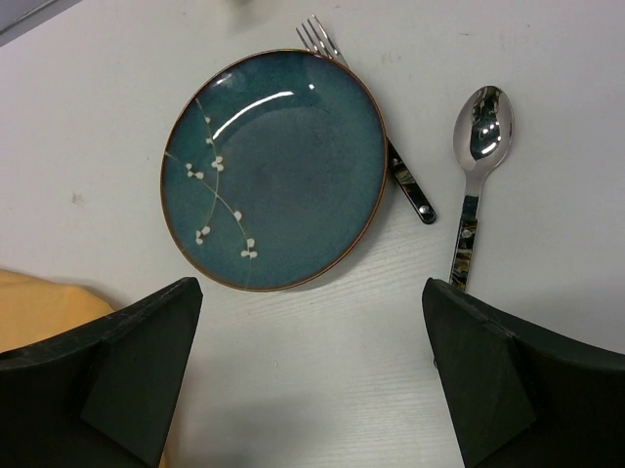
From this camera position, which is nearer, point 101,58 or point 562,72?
point 562,72

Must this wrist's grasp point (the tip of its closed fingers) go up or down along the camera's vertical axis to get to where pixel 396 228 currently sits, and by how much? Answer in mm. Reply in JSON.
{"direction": "up", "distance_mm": 24}

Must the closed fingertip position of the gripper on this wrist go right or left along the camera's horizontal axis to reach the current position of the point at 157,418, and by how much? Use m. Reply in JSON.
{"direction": "left", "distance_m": 0.044}

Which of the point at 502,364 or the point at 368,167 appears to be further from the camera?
the point at 368,167

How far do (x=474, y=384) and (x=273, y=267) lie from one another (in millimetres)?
234

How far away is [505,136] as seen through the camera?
277 millimetres

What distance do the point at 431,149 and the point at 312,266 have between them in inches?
5.34

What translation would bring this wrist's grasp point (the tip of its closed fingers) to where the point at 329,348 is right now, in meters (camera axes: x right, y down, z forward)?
(0.017, 0.075, 0.170)

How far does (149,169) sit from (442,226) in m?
0.298

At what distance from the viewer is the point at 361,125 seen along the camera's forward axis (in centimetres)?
31.2

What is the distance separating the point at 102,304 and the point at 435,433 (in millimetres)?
336

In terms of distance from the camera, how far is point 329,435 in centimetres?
30.9

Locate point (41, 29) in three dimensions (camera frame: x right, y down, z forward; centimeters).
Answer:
(-35.0, -26.6, 49.8)

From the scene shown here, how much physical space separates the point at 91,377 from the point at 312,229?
252 millimetres

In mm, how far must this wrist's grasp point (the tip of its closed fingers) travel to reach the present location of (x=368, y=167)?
178

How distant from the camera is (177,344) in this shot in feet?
0.410

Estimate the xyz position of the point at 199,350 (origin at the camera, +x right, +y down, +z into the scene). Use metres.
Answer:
(-0.102, 0.111, 0.360)

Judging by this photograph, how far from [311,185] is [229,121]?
0.351 ft

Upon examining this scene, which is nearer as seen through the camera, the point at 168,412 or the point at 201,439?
the point at 168,412

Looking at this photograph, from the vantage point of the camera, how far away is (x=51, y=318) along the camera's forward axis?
16.38 inches

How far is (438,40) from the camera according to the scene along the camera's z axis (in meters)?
0.322

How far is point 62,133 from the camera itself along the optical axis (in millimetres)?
457

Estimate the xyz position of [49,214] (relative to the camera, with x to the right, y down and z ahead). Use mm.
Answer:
(-304, -21, 446)

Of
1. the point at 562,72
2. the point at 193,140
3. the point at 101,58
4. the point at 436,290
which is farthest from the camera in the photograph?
the point at 101,58

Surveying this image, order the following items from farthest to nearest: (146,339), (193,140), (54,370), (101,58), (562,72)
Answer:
(101,58) > (193,140) > (562,72) > (146,339) > (54,370)

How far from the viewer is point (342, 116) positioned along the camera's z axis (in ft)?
1.064

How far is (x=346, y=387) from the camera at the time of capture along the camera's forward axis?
0.310 m
